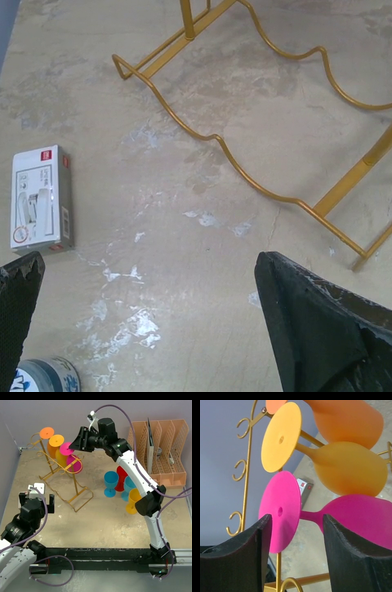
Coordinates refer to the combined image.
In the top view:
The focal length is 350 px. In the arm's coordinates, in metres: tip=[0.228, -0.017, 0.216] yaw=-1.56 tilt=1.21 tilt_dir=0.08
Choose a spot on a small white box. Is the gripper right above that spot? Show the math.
Small white box: pixel (40, 200)
Going straight down, the gripper lands at: (200, 303)
Gap right in the image ~ -0.160 m
Gap up in the image ~ 0.101 m
Image right, in the arm's axes = (cos(yaw), sin(yaw)) = (cos(-1.56), sin(-1.56)) = (0.011, -1.000)
Image up, in the arm's axes = (-sin(yaw), cos(yaw)) = (1.000, 0.011)
Move = gap right * image right + gap up * image up = -0.160 * (0.011, -1.000) + 0.101 * (1.000, 0.011) = (0.099, 0.161) m
Target = tip + move = (0.228, -0.017) + (0.099, 0.161) = (0.327, 0.144) m
Length of the move = sqrt(0.099**2 + 0.161**2) = 0.189 m
Lined up (within 0.02 m)? 0.189 >= 0.02, so no
